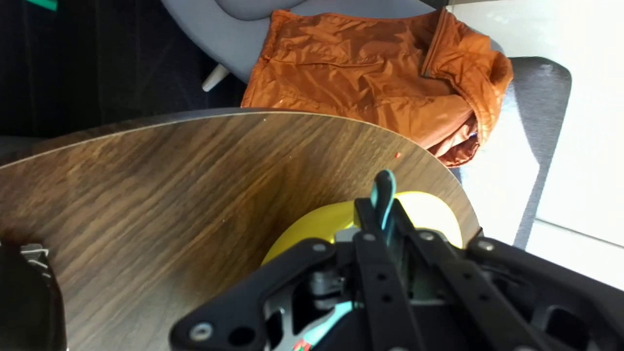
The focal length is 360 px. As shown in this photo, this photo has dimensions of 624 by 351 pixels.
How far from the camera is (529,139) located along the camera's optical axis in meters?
1.448

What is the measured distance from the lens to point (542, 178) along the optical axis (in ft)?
5.095

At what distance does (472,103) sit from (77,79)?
1011mm

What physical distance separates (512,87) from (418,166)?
1.244 metres

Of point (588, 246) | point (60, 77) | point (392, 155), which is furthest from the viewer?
point (588, 246)

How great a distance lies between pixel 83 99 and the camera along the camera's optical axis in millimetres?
997

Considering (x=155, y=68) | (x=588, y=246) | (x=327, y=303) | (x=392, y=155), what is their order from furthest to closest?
(x=588, y=246) → (x=155, y=68) → (x=392, y=155) → (x=327, y=303)

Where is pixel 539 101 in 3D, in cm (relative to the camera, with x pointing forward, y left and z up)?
(137.5, -86.3, 29.4)

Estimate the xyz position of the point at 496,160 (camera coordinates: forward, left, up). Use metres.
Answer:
(1.477, -0.748, 0.072)

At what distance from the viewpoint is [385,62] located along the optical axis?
769 mm

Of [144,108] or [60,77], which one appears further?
[144,108]

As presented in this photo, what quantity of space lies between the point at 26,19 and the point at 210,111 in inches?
40.07

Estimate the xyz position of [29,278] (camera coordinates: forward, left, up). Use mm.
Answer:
(139, 111, -39)

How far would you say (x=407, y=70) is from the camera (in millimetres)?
761

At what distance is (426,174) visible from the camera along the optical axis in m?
0.336

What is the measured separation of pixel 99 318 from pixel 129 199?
6.6 cm

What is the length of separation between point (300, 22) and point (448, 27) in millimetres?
328

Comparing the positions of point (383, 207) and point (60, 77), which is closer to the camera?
point (383, 207)

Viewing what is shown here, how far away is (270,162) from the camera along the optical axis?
8.89 inches

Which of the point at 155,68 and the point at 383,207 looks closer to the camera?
the point at 383,207

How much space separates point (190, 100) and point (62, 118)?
0.349m

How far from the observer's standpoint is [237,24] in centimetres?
77.2

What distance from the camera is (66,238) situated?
168 millimetres
